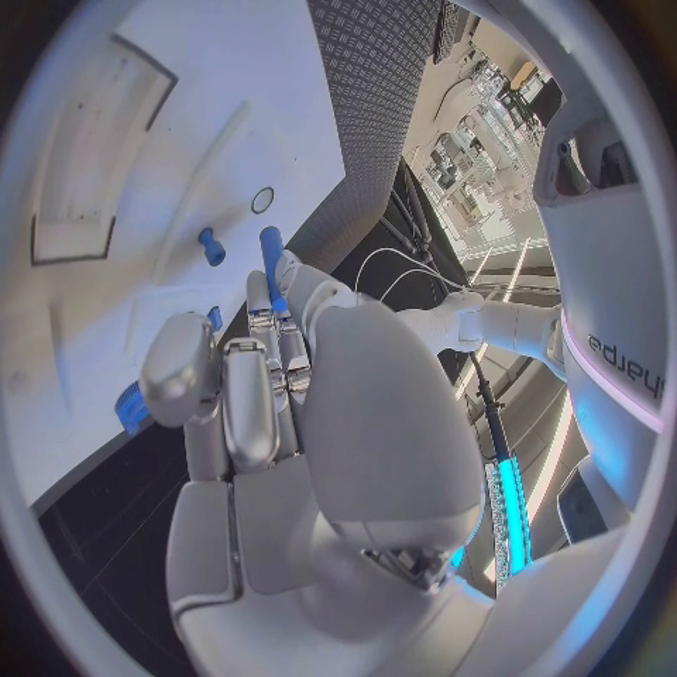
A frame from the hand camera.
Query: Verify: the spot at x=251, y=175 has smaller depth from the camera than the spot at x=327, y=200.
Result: Yes
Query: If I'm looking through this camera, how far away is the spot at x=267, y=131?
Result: 89 mm
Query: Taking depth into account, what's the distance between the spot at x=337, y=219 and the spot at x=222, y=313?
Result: 229 mm
